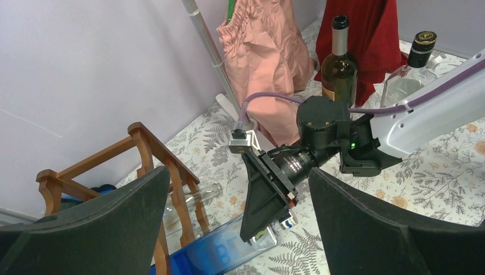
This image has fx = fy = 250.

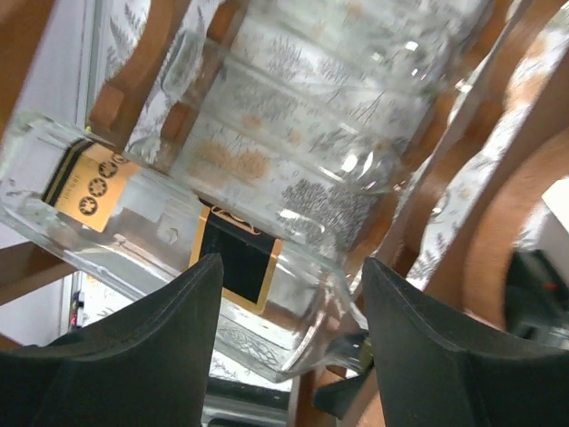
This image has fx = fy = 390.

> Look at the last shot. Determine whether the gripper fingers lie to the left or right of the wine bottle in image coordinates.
Right.
